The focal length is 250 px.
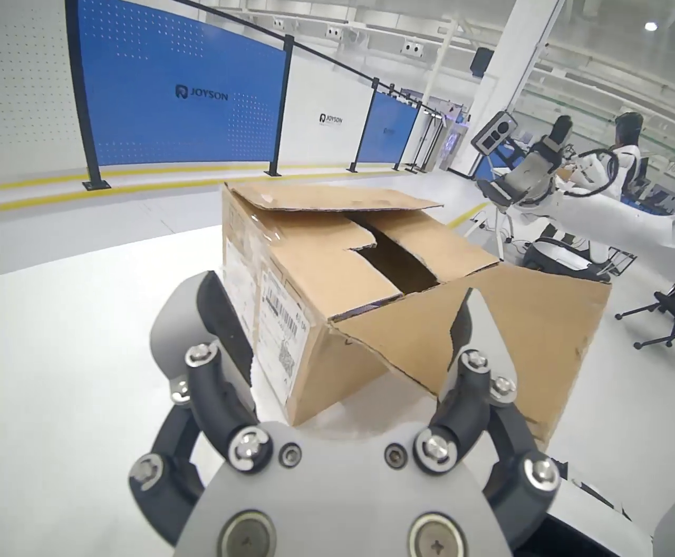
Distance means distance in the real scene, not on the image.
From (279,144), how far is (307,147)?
41.9 cm

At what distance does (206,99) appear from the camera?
1790mm

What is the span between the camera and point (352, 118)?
3025 mm

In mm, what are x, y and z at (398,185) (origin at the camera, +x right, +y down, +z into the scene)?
(819, -1424, 3871)

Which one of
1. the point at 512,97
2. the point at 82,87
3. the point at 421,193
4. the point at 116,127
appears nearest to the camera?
the point at 82,87

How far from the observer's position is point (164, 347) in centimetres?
7.4

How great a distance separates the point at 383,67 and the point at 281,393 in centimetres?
816.0

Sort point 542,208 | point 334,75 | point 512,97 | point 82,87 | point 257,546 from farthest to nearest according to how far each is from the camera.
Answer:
point 512,97
point 334,75
point 82,87
point 542,208
point 257,546

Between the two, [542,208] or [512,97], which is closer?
[542,208]

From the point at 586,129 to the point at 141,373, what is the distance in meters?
8.709

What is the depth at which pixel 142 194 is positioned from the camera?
5.398 feet

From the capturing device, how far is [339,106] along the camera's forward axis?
108.72 inches

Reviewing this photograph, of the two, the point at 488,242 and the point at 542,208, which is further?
the point at 488,242

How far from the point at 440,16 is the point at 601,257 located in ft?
23.089

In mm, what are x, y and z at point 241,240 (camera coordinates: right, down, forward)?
(-109, -40, 264)

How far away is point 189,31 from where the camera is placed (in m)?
1.468

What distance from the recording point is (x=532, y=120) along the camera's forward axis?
20.057 ft

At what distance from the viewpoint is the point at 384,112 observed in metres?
3.426

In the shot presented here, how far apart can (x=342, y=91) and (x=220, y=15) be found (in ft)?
4.564

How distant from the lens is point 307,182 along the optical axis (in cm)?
278.1

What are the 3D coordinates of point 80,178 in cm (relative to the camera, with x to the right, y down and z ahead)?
(-172.7, -64.9, 152.1)

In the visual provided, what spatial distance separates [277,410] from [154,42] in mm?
2200

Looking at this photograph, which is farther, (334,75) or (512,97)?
(512,97)
